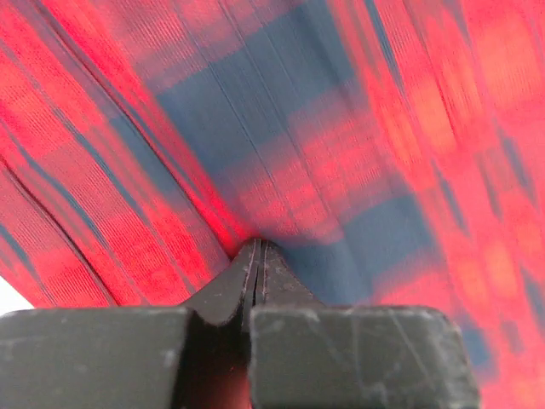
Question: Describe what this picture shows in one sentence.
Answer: A dark two-fingered gripper is up against a red and blue plaid cloth that fills most of the view, with the fabric bunched into a small fold at the fingertips.

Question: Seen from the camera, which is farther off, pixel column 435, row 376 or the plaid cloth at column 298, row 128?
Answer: The plaid cloth at column 298, row 128 sits farther back.

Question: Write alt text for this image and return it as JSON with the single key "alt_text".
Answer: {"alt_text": "Close-up of dark gripper fingers at a fold in a red and blue plaid cloth, with parts of the fabric blurred."}

